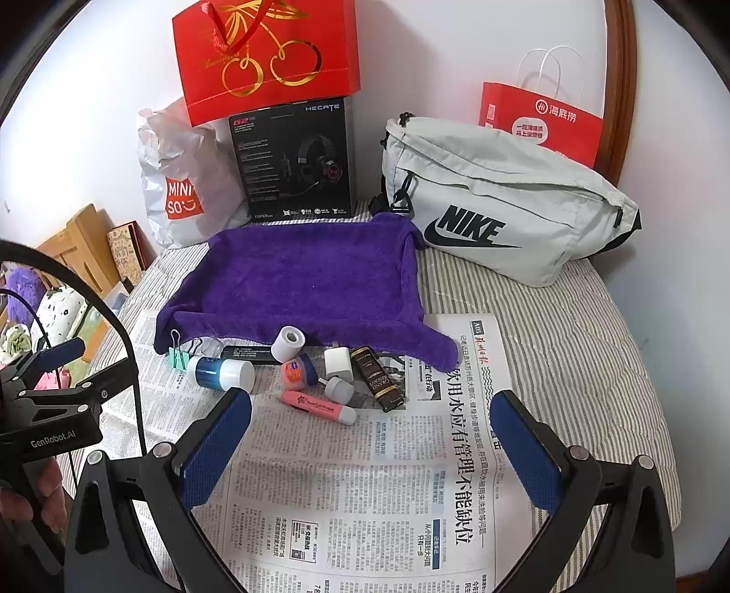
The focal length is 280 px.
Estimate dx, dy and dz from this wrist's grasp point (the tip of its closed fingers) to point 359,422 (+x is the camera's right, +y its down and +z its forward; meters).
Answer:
(-0.013, 0.072, 0.126)

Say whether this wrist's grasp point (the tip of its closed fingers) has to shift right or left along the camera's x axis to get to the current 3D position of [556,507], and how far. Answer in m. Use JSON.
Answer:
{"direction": "right", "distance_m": 0.050}

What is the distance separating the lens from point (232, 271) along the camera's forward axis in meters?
0.413

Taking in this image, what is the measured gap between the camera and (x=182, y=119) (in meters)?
0.318

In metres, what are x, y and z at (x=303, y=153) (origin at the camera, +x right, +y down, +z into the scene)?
(-0.118, -0.270, 0.419)

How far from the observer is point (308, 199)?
49.0 cm

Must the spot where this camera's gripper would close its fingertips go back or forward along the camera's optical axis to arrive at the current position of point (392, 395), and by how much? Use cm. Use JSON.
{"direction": "forward", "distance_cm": 13.4}

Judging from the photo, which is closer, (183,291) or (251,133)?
(183,291)

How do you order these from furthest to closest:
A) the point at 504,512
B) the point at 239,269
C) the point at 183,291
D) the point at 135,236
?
the point at 135,236 → the point at 239,269 → the point at 183,291 → the point at 504,512

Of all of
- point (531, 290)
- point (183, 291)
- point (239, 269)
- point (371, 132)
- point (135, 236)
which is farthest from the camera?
point (135, 236)

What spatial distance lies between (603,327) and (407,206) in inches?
14.06

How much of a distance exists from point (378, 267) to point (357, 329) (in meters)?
0.140

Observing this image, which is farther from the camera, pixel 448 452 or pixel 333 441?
pixel 333 441

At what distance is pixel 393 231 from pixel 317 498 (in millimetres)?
370

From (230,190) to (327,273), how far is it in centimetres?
27.7

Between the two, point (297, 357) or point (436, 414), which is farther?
point (297, 357)

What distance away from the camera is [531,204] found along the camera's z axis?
31.1 cm

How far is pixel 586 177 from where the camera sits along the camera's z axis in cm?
26.9

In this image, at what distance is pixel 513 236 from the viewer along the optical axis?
333 millimetres

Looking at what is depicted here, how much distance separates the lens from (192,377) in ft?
0.847

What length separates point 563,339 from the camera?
0.309 meters

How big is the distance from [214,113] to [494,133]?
1.521ft

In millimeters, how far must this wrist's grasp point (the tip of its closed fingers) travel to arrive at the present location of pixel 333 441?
146

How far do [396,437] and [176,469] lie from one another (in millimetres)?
217

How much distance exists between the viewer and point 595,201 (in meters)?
0.262

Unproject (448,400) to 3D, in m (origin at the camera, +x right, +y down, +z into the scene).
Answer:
(0.077, 0.091, 0.265)

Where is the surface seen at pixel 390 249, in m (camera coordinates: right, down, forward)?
(0.029, -0.092, 0.420)
